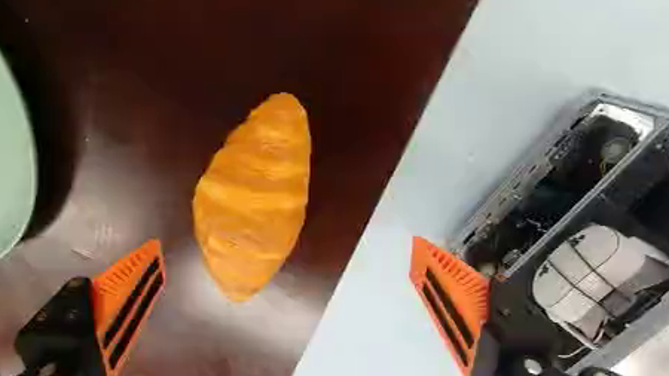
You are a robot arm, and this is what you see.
<question>Is the golden croissant at pixel (250,198)'s width under 0.16 metres?</question>
<answer>Yes</answer>
<question>Longest visible extent of the golden croissant at pixel (250,198)? A rough figure will do.</question>
<answer>0.11 metres</answer>
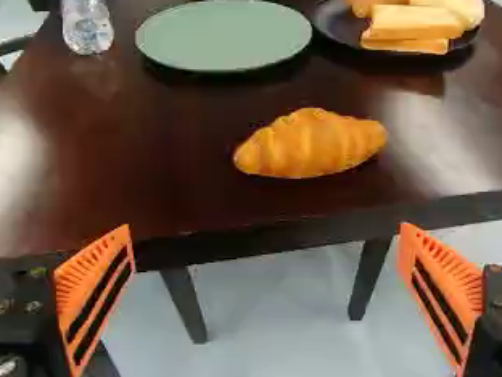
<question>Is the croissant at pixel (311,142)'s width under 0.1 metres?</question>
<answer>Yes</answer>
<question>Longest visible extent of the croissant at pixel (311,142)? A rough figure will do.</question>
<answer>0.13 metres</answer>
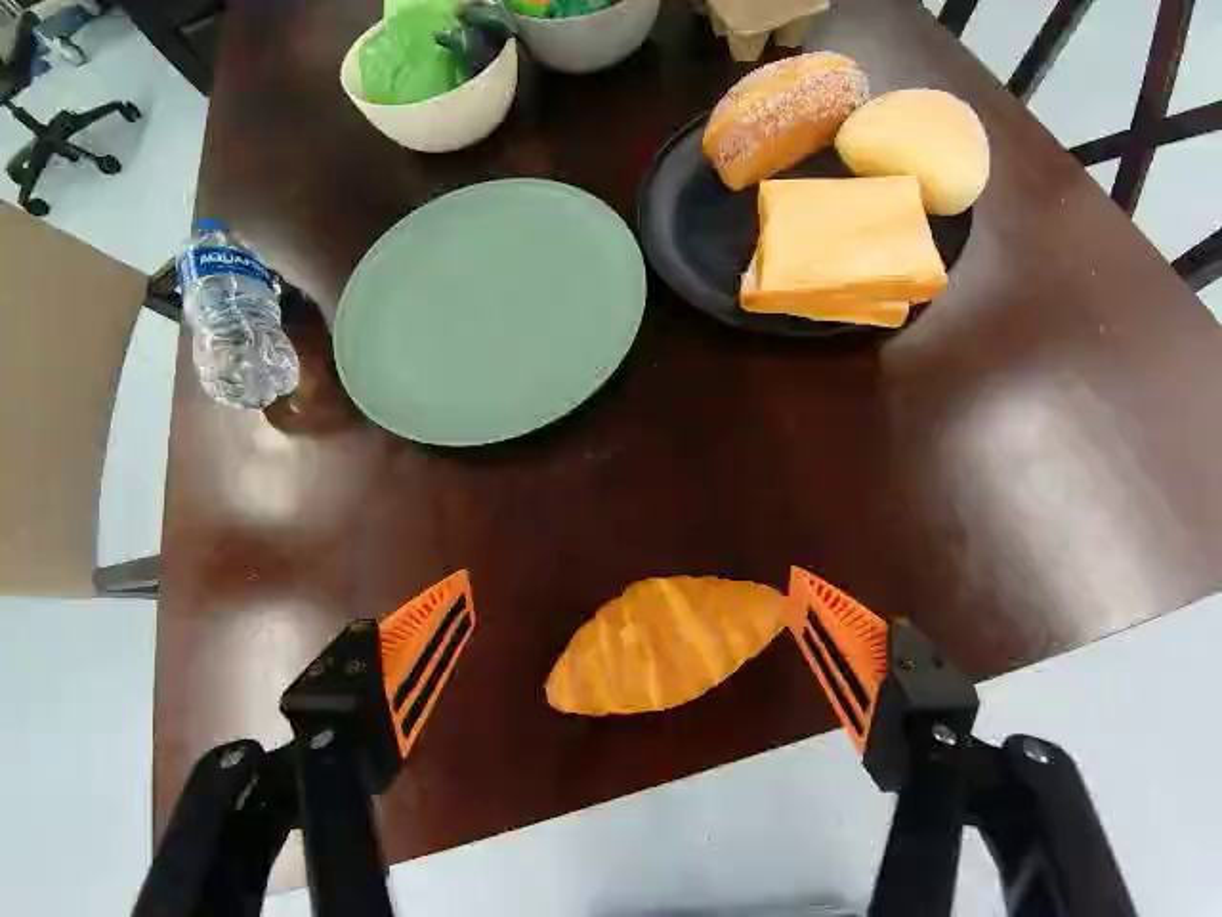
<question>Is the round green plate at pixel (489,314)'s width under 0.1 metres?</question>
<answer>No</answer>
